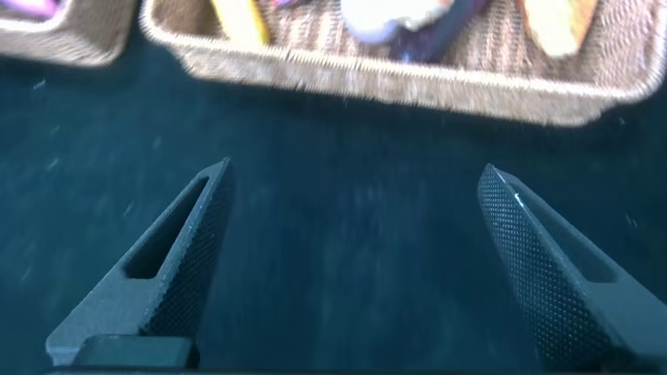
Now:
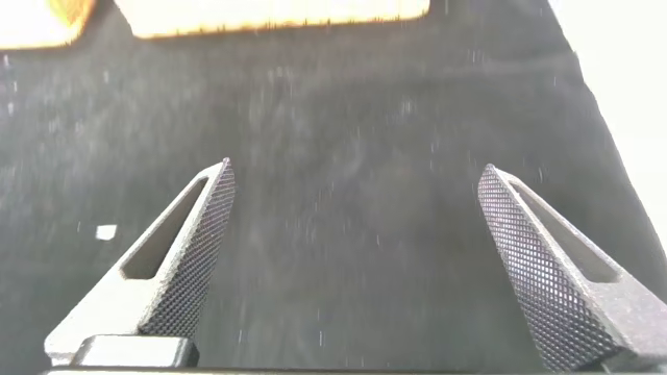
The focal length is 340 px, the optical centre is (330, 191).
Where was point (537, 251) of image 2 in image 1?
on the gripper
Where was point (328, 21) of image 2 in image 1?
[449, 108]
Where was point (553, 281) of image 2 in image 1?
on the gripper
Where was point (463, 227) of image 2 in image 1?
out of view
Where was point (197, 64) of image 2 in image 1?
[264, 141]
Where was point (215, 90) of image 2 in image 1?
[284, 191]
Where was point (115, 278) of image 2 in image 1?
on the gripper
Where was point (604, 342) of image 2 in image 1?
on the gripper
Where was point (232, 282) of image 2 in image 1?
out of view
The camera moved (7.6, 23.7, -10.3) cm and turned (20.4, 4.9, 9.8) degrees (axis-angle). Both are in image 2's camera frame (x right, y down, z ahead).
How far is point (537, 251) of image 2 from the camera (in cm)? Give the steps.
Same point in image 1: it moves with the camera, so can't triangulate
Depth ≈ 9.6 cm
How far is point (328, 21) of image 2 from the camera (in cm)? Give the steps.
Same point in image 1: (449, 108)
Lens distortion: small
Corrected for the turn = (449, 108) rotated by (-20.4, -4.9, -9.8) degrees = (409, 215)
Disparity in y = 215 − 21 = 194 px
Pixels from centre = 215 − 191 = 24 px
Depth = (focal length × move down − pixels from centre × move ahead) / disparity = (340 × 23.7 − 24 × (-10.3)) / 194 = (8058 − (-247.2)) / 194 = 8305.2 / 194 = 42.8 cm
